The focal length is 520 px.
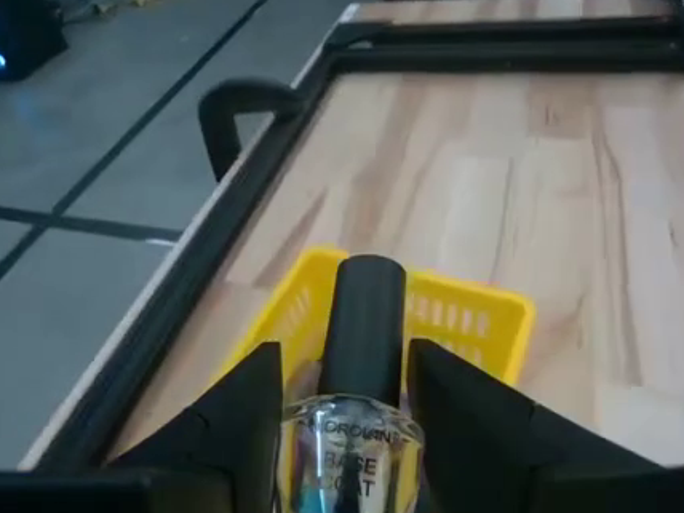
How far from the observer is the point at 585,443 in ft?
0.214

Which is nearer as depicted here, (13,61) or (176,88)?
(176,88)

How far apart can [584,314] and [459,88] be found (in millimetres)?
267

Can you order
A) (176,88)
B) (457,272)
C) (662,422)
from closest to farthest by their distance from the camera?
(662,422)
(457,272)
(176,88)

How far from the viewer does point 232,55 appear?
8.867 feet

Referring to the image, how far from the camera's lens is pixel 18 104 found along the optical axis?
8.686 ft

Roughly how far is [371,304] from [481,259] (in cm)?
23.2

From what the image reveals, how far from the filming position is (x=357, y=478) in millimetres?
86

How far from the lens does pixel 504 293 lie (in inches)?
9.10

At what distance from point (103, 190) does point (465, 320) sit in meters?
1.999

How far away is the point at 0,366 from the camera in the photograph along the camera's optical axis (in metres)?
1.392

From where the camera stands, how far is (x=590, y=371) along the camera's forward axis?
10.48 inches

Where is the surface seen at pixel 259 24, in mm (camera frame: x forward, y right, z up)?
(2958, -476, 1326)

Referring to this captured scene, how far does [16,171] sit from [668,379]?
250.2cm

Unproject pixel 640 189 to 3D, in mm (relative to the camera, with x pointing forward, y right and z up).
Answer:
(357, 196, 44)

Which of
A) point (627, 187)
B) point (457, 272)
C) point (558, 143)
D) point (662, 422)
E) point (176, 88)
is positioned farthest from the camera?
point (176, 88)

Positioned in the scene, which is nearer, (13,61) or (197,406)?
(197,406)

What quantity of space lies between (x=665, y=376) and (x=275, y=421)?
0.796 ft

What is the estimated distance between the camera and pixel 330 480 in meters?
0.086

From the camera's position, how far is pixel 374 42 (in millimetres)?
545

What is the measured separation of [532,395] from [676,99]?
0.304 metres

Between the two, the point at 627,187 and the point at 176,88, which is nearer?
the point at 627,187

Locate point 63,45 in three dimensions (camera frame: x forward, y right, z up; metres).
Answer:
(3.151, -1.761, 1.333)
